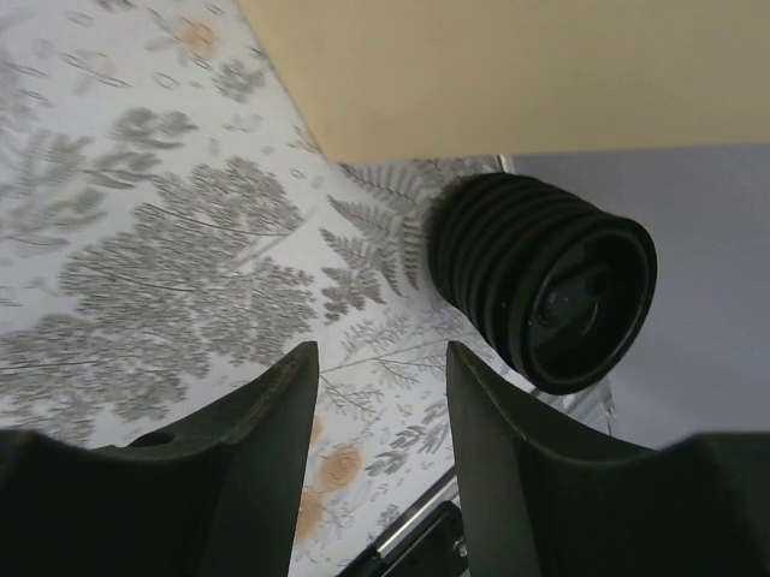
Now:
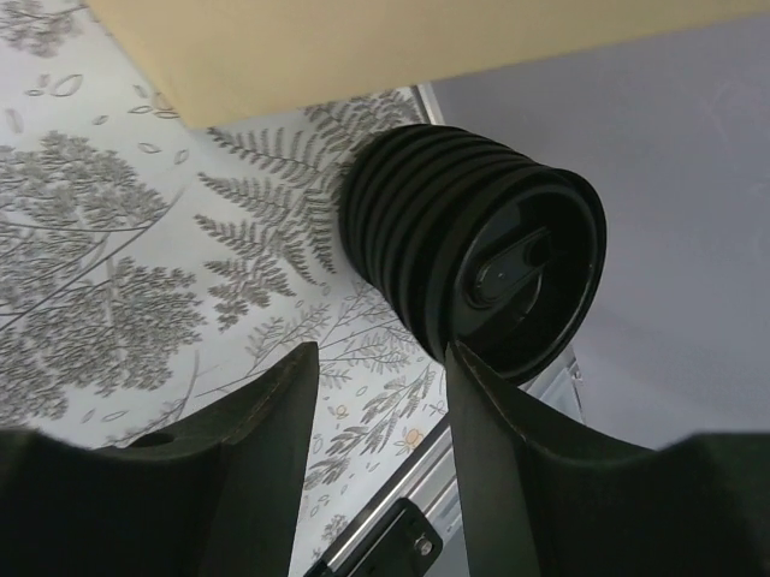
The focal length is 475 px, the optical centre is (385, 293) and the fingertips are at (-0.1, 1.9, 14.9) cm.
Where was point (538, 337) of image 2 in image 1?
[595, 352]
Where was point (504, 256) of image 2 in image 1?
[569, 284]
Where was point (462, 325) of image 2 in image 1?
[535, 338]
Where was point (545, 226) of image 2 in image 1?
[604, 262]
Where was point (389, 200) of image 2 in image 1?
[478, 231]
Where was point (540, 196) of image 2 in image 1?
[605, 238]
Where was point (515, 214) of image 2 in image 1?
[581, 251]
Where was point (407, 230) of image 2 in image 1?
[495, 256]
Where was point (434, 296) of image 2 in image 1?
[517, 313]
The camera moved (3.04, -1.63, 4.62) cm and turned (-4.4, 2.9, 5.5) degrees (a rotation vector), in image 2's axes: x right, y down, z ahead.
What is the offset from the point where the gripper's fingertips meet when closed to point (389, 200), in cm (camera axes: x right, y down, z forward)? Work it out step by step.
In image 1: (478, 231)
Lens distortion: small
Corrected for the turn = (478, 231) rotated by (4.4, -2.9, -5.5) degrees = (446, 187)
Shift in x = 446 − 389 = 57 px
Pixels from centre = 446 − 385 = 61 px
Depth = (focal length × move right − pixels from centre × move ahead) / shift = (475 × 3.04 − 61 × 4.62) / 57 = (1444 − 281.82) / 57 = 1162.18 / 57 = 20.4 cm
Right of the camera = (x − centre x) × depth / focal length = (389 − 385) × 20.4 / 475 = 0.2 cm
Down from the camera = (y − centre y) × depth / focal length = (200 − 293) × 20.4 / 475 = -4.0 cm
From the fingertips = (right, down, depth) − fingertips = (0.2, -4.0, 20.4) − (-0.1, 1.9, 14.9) = (0.3, -5.9, 5.5) cm
Between the fingers? no
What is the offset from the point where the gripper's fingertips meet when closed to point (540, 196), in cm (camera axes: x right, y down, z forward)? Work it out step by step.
In image 1: (605, 238)
Lens distortion: small
Corrected for the turn = (605, 238) rotated by (4.4, -2.9, -5.5) degrees = (571, 183)
Shift in x = 571 − 540 = 31 px
Pixels from centre = 571 − 385 = 186 px
Depth = (focal length × move right − pixels from centre × move ahead) / shift = (475 × 3.04 − 186 × 4.62) / 31 = (1444 − 859.32) / 31 = 584.68 / 31 = 18.9 cm
Right of the camera = (x − centre x) × depth / focal length = (540 − 385) × 18.9 / 475 = 6.2 cm
Down from the camera = (y − centre y) × depth / focal length = (196 − 293) × 18.9 / 475 = -3.9 cm
From the fingertips = (right, down, depth) − fingertips = (6.2, -3.9, 18.9) − (-0.1, 1.9, 14.9) = (6.3, -5.8, 4.0) cm
Between the fingers? no
